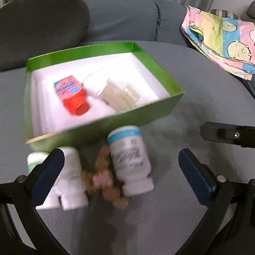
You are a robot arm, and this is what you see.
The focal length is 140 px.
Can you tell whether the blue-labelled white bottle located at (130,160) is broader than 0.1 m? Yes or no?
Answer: No.
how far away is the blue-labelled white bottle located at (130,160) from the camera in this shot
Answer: About 0.147 m.
